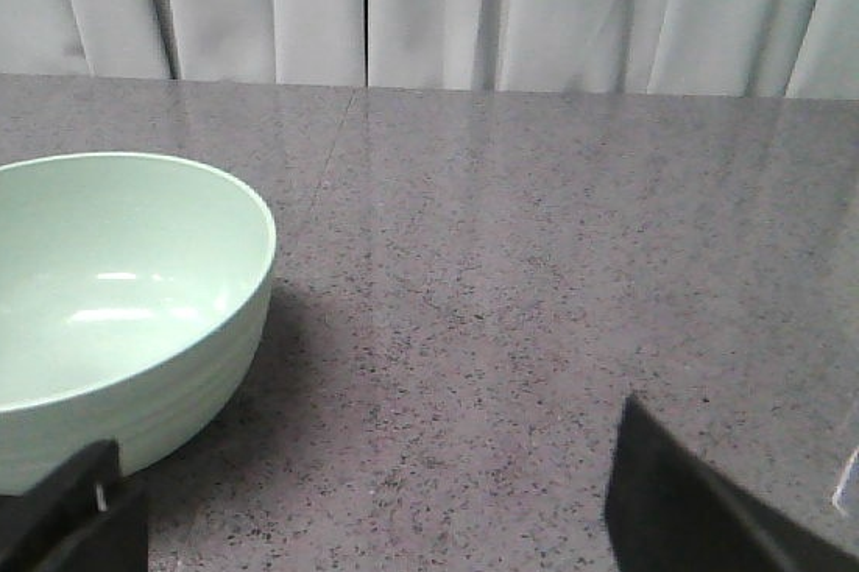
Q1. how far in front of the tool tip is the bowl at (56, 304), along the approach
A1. 29.1 cm

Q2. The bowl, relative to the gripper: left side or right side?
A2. left

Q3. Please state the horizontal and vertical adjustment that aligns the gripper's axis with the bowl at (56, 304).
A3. 16.8 cm left, 9.0 cm down

